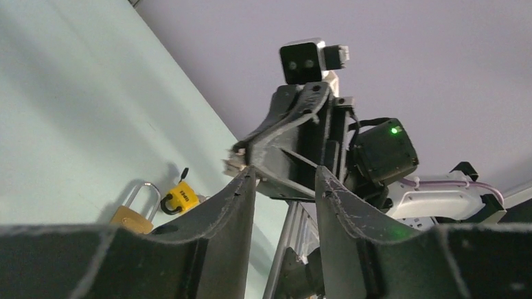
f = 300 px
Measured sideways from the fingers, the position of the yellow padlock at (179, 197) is 18.0 cm to the left.
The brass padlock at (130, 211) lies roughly 35.6 cm from the fingertips.
